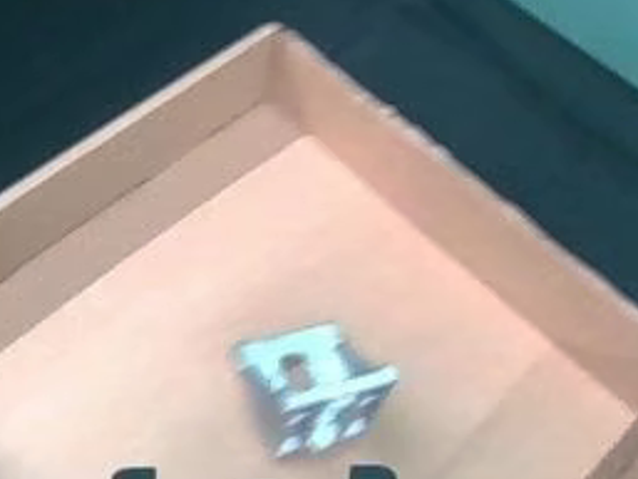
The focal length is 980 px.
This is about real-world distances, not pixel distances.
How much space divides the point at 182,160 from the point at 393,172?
0.263 ft

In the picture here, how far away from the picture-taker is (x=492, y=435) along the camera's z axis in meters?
0.339

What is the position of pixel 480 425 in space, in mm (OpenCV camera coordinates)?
(52, 61, 340)

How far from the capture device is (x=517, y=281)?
358 mm

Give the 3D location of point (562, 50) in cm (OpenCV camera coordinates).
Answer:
(10.5, -8.4, 44.2)

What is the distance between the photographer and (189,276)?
1.143 feet

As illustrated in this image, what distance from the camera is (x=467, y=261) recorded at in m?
0.369

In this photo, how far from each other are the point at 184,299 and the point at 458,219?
0.102 metres

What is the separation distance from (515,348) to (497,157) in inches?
3.35

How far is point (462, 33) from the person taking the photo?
0.438m

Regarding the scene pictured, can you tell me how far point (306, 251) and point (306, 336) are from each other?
3.9 centimetres

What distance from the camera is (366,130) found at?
1.203 ft

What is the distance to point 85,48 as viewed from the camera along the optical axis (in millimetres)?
399

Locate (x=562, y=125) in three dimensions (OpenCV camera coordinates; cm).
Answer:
(9.9, -4.8, 42.0)

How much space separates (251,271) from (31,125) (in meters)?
0.107

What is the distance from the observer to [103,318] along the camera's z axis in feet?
1.095

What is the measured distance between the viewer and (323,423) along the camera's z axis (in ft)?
1.006
